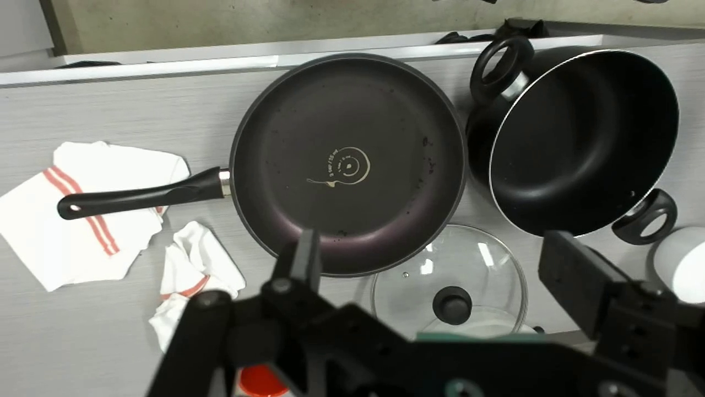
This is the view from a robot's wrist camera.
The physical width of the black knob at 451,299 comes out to 5.7 cm.
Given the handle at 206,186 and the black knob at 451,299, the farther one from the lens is the black knob.
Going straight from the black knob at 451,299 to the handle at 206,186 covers 38.9 cm.
